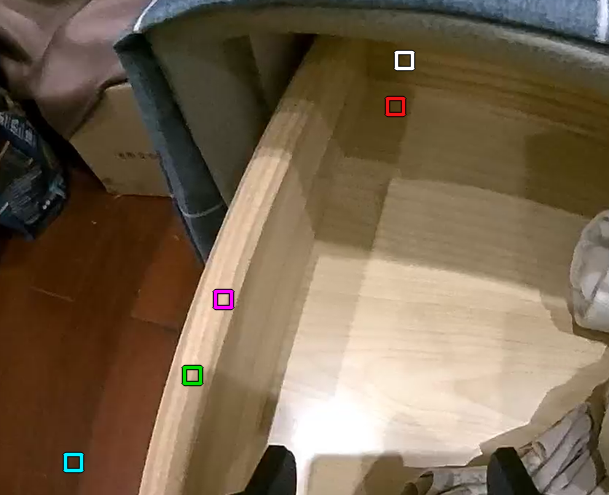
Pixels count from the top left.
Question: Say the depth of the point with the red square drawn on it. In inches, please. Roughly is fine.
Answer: Approx. 11 in.

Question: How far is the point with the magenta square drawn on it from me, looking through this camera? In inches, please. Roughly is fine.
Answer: Approx. 6 in.

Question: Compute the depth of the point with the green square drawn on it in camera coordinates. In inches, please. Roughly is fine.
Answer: Approx. 5 in.

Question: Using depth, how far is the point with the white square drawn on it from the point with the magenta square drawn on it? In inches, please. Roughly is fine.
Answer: Approx. 8 in.

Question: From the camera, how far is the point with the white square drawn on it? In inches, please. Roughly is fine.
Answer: Approx. 10 in.

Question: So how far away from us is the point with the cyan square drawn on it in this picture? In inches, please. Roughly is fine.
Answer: Approx. 21 in.

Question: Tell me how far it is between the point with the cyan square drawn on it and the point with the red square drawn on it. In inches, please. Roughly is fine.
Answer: Approx. 24 in.

